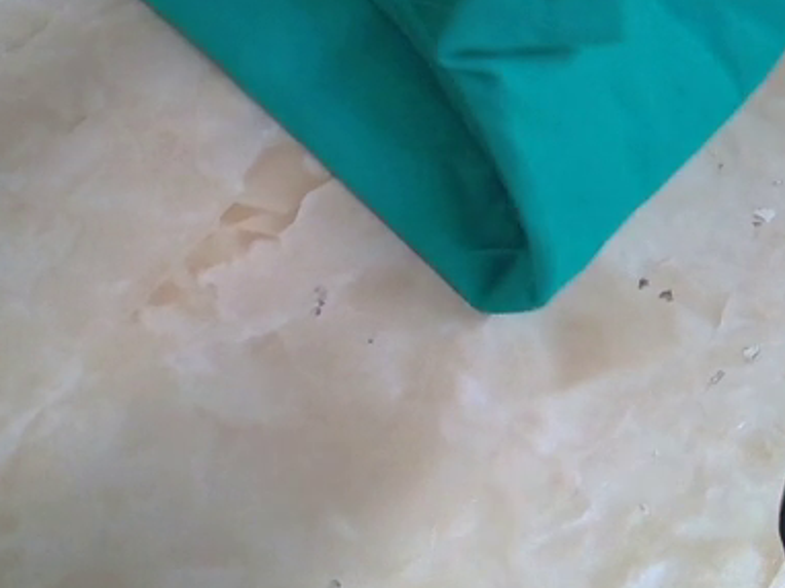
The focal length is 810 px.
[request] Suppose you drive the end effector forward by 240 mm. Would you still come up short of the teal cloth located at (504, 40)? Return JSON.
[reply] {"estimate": false}
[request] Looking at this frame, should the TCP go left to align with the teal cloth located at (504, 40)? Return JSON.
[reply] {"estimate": false}
